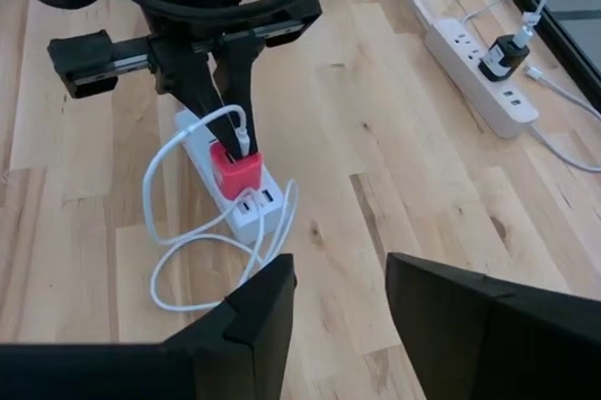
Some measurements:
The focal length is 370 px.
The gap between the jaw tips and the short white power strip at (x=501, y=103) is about 38.8 centimeters.
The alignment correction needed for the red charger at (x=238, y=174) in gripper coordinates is 6.1 centimeters to the left and 2.0 centimeters down.
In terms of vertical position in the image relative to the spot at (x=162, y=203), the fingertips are further down.
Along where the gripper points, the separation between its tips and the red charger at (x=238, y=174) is 17.2 centimeters.
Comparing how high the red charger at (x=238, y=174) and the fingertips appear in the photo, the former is higher.
